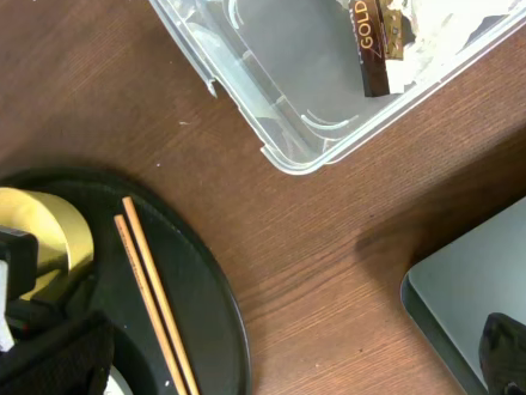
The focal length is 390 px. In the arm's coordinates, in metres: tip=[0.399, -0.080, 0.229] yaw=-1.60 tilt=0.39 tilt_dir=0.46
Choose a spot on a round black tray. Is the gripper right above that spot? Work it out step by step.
Round black tray: at (206, 310)
Going straight down, the gripper lands at: (349, 208)
Error right in the picture ≈ -0.128 m
Error up in the picture ≈ -0.100 m
Picture right, in the arm's axes = (cos(yaw), sin(yaw)) = (cos(-1.60), sin(-1.60)) = (-0.029, -1.000)
Picture up, in the arm's axes = (-sin(yaw), cos(yaw)) = (1.000, -0.029)
Move = error right · picture right + error up · picture up = -0.128 · (-0.029, -1.000) + (-0.100) · (1.000, -0.029) = (-0.096, 0.131) m
New position = tip + move = (0.399, -0.080) + (-0.096, 0.131) = (0.303, 0.051) m
Distance to move = √((-0.096)² + 0.131²) = 0.162 m
Lined up (within 0.02 m)? 0.162 ≥ 0.02, so no
